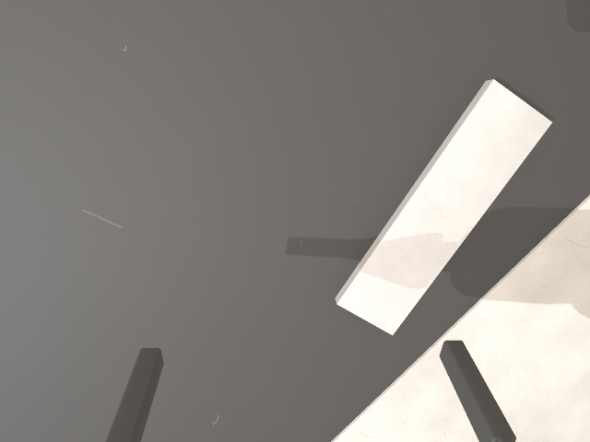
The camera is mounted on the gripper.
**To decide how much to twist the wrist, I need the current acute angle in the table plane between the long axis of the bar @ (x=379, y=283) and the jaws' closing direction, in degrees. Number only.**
59

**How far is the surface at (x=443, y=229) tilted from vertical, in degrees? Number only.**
90

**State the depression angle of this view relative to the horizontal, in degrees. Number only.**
75

